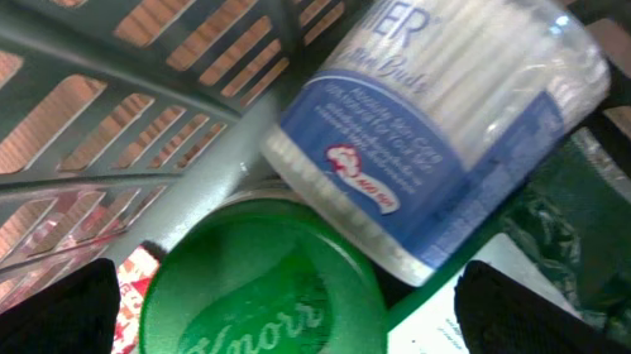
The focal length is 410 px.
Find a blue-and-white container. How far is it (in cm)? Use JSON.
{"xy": [448, 92], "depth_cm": 11.2}
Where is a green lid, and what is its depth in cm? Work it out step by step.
Location: (264, 296)
Opposite edges: (153, 281), (374, 281)
Apparent span = 374 - 153 = 221 px
Actual span ≈ 5.7 cm
Depth = focal length × actual span / apparent span = 410 × 5.7 / 221 = 10.6 cm
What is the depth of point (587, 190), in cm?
14.4
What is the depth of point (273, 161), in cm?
12.5
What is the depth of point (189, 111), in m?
0.129
